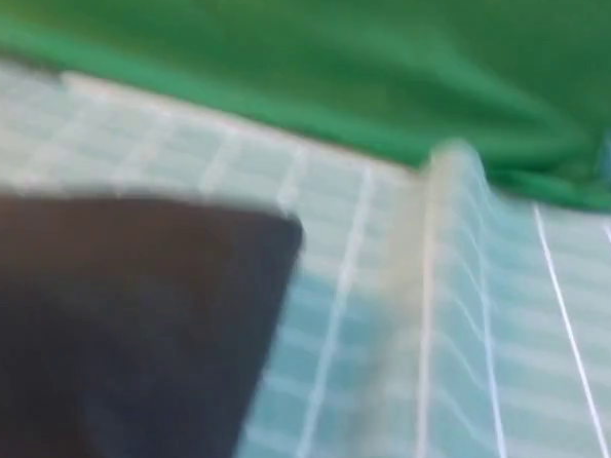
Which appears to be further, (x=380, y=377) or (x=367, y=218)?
(x=367, y=218)

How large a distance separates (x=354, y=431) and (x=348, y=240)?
0.600 ft

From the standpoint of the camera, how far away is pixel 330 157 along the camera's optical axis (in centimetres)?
68.3

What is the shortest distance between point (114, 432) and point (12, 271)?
0.10 m

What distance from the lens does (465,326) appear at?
19.25 inches

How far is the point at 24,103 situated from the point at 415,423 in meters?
0.38

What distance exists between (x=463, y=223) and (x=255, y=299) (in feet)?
0.65

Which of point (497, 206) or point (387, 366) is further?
point (497, 206)

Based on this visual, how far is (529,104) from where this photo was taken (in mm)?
692

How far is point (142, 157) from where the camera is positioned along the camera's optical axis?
610 millimetres

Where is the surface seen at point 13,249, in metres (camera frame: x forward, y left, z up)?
(0.406, 0.130, -0.008)

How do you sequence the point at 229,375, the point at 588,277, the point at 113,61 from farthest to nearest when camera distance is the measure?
the point at 113,61
the point at 588,277
the point at 229,375

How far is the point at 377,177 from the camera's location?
0.67 m

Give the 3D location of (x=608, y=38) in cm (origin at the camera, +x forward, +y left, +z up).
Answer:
(66.9, -20.0, 12.6)

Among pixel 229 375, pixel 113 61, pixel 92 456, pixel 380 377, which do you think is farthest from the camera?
pixel 113 61

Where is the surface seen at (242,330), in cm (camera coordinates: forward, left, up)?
(40.6, 2.7, -4.4)

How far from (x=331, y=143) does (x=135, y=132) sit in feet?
0.49

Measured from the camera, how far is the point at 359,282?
0.53m

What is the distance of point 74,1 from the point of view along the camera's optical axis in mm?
697

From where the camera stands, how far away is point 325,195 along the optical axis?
0.62 meters

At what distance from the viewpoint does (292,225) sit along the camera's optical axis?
1.589 ft

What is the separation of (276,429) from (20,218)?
15.9 cm

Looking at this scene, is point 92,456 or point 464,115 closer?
point 92,456
